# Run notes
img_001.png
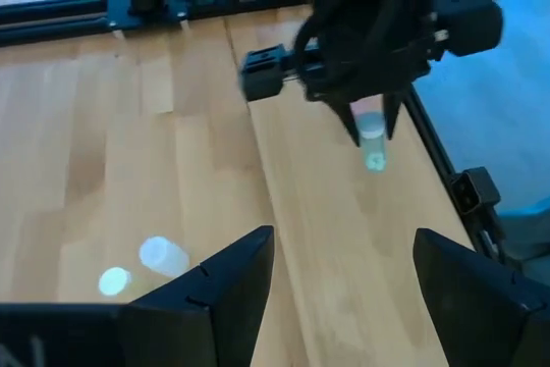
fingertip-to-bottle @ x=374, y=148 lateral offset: 1.7 inches right
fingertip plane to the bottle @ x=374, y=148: 8.1 inches
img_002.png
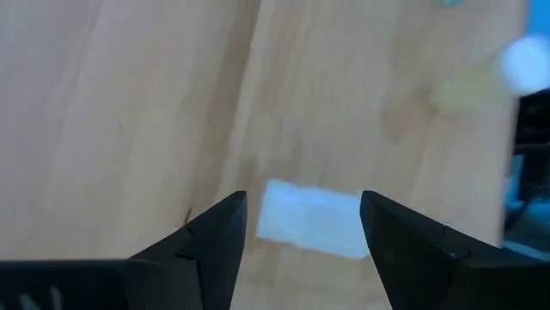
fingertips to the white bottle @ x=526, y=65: 5.1 inches
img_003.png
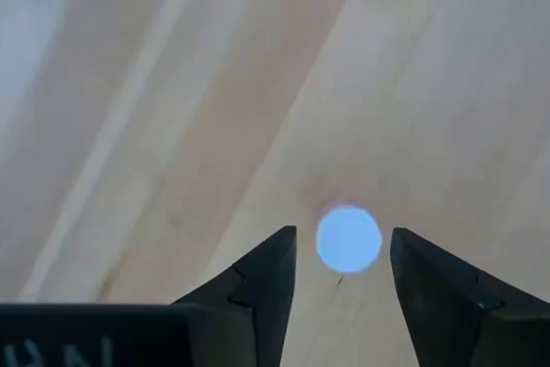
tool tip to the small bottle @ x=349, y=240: 0.8 inches
